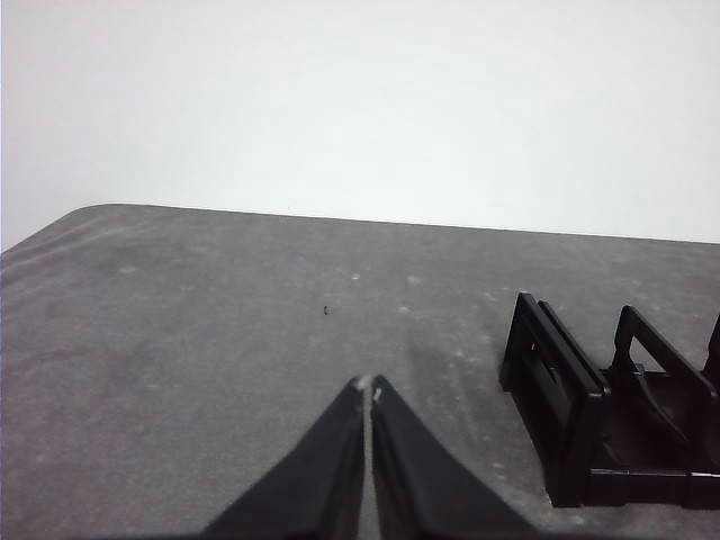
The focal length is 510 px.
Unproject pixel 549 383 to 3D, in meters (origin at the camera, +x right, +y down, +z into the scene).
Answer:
(0.115, 0.072, 0.326)

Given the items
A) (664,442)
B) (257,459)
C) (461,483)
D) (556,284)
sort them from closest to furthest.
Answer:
(461,483)
(257,459)
(664,442)
(556,284)

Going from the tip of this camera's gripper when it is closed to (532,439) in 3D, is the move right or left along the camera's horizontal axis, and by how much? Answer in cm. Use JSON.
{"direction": "right", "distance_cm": 10.9}

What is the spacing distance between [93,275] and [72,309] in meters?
0.076

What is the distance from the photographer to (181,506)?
0.897 feet

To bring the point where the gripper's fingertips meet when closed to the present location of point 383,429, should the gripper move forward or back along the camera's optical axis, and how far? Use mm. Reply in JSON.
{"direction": "back", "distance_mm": 28}

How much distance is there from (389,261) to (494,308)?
0.145 meters

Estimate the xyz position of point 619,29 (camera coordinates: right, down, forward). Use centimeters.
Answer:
(31.6, -30.3, 64.6)

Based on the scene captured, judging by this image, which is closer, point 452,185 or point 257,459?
point 257,459

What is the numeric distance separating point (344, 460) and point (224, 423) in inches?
10.70

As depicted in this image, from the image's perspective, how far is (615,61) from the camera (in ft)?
2.168

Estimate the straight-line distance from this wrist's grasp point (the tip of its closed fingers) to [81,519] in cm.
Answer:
22.5

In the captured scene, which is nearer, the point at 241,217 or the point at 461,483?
the point at 461,483

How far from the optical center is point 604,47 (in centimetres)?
65.4

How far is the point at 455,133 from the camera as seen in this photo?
27.32 inches

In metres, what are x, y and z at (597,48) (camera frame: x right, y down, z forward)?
(0.292, -0.283, 0.655)

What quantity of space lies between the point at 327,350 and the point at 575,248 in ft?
1.436

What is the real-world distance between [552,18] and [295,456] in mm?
695

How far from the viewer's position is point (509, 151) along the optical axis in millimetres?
706

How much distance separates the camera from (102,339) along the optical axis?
413 mm

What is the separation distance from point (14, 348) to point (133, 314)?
90 millimetres

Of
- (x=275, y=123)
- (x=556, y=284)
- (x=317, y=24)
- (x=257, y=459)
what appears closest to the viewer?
(x=257, y=459)

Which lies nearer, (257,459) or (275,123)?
(257,459)

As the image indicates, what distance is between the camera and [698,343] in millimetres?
485

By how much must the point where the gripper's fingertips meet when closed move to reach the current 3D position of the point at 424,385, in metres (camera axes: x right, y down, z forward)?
(0.042, 0.058, 0.266)

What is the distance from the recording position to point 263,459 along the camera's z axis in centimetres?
30.7

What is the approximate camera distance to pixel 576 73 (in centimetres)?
66.6
